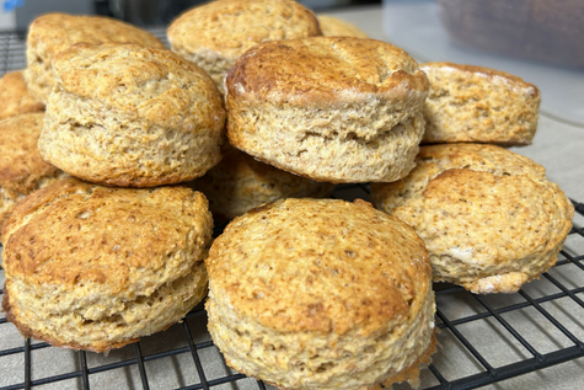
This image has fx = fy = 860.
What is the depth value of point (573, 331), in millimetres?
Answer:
About 288 mm
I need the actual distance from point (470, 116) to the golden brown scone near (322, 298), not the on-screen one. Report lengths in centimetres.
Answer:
About 10.9 cm
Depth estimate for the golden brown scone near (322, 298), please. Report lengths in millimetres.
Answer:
About 243 mm
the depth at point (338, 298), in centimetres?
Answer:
About 24.3 cm
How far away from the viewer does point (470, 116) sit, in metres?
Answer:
About 0.314 m
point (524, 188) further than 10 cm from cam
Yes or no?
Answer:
Yes
